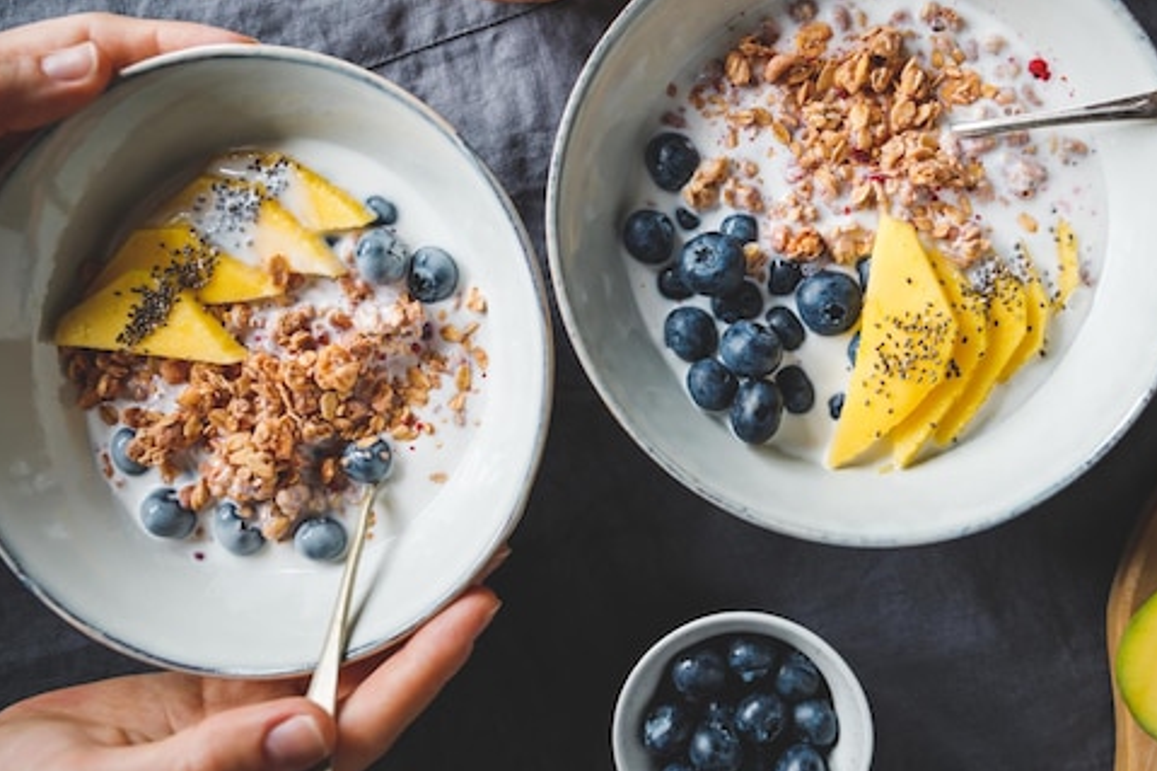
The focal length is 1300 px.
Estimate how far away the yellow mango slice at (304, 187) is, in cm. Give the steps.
Edges: (231, 152), (362, 230)
Real size ≈ 4.2 cm
Size in the image = √((362 - 231)² + (230 - 152)²) = 152 px
Depth = focal length × real size / size in the image = 1300 × 4.2 / 152 = 35.9 cm
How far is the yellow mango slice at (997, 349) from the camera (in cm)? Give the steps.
Edges: (1011, 274), (946, 446)
Real size ≈ 5.0 cm
Size in the image = √((1011 - 946)² + (446 - 274)²) = 184 px
Depth = focal length × real size / size in the image = 1300 × 5.0 / 184 = 35.3 cm
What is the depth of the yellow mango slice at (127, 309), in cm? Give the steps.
Edges: (56, 328), (246, 350)
Real size ≈ 5.2 cm
Size in the image = √((246 - 56)² + (350 - 328)²) = 191 px
Depth = focal length × real size / size in the image = 1300 × 5.2 / 191 = 35.4 cm
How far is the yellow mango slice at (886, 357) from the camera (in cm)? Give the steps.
Edges: (899, 218), (843, 468)
Real size ≈ 6.7 cm
Size in the image = √((899 - 843)² + (468 - 218)²) = 256 px
Depth = focal length × real size / size in the image = 1300 × 6.7 / 256 = 34.0 cm
